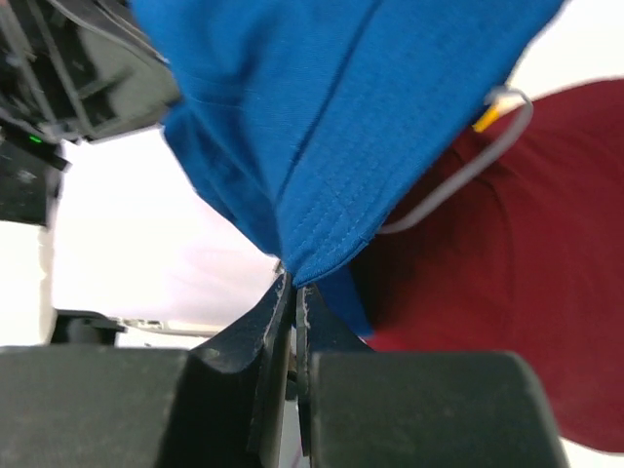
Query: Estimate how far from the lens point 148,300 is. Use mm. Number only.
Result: 841
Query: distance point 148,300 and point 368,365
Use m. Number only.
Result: 0.896
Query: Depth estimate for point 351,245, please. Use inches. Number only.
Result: 5.0
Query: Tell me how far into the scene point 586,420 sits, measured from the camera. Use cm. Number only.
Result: 20.8
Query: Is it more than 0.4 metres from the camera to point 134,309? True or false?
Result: true
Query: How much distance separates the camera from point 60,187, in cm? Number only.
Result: 33.7
